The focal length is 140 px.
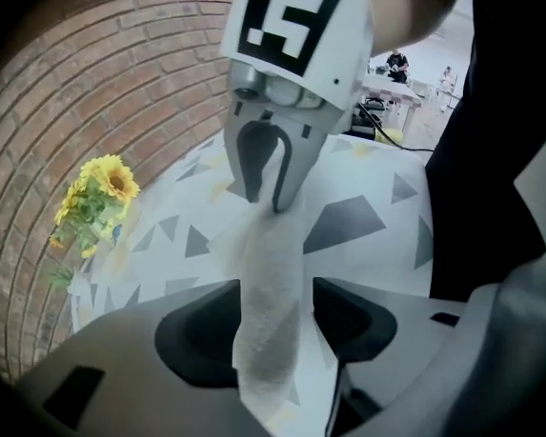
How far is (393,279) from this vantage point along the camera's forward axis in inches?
4.61

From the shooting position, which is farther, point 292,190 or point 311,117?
point 292,190

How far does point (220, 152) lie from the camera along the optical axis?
1.150 ft

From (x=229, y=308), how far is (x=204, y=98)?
1.819 ft

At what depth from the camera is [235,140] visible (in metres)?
0.131

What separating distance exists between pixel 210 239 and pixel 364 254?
0.198 metres

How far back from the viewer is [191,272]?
6.71 inches

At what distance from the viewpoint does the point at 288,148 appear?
114mm

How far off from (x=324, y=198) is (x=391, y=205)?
9.7 centimetres

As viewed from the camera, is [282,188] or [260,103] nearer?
[260,103]

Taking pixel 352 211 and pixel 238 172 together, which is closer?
pixel 238 172

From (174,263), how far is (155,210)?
16.3 centimetres

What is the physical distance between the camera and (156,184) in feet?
1.105

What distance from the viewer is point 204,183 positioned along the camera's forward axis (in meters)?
0.281

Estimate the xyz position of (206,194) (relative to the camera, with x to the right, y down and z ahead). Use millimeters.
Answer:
(-126, -44, 256)

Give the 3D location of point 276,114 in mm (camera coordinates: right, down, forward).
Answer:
(2, -85, 101)

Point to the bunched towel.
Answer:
[263,252]

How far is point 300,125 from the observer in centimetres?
9.8
